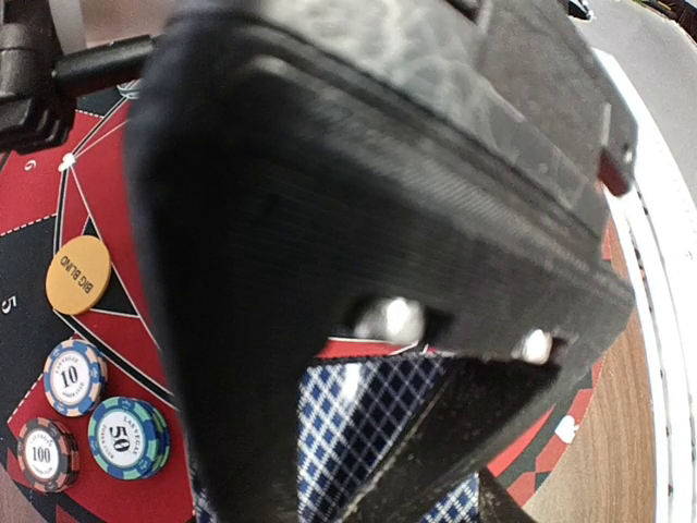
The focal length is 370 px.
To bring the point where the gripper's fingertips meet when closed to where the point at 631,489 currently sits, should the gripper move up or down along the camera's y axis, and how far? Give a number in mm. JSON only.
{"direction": "down", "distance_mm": 78}

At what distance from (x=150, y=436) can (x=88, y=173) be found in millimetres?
178

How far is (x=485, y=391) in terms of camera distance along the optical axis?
54mm

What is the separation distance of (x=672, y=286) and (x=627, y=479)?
145mm

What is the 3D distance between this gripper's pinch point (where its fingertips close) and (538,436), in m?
0.12

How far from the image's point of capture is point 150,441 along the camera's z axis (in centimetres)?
13.6

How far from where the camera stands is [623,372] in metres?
0.18

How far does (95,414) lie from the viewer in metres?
0.14

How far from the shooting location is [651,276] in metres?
0.21

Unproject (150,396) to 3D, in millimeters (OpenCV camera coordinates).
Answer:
(-102, 61, 154)

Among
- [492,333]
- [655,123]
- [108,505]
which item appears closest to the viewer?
[492,333]

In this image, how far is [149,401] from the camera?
0.500ft

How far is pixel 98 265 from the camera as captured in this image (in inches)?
6.74

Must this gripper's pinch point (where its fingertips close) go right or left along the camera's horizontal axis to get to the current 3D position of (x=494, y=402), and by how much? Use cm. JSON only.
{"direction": "right", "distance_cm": 2.0}

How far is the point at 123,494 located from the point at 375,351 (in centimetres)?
14.9

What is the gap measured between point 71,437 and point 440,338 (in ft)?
0.66

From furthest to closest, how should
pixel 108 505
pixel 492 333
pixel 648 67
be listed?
pixel 648 67
pixel 108 505
pixel 492 333

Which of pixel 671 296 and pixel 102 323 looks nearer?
pixel 102 323

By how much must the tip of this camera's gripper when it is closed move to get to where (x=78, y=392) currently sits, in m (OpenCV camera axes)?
(-0.140, 0.007, 0.046)

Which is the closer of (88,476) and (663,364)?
(88,476)

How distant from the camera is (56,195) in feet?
0.62

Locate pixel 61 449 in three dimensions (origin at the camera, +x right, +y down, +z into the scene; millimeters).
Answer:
(-148, 88, 127)

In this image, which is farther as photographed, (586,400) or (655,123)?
(655,123)

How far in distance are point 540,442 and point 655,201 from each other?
227 mm

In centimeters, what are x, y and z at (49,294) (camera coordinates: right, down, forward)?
(-18.0, 1.3, 16.2)

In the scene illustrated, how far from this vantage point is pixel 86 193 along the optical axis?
0.19m

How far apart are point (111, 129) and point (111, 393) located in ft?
0.61
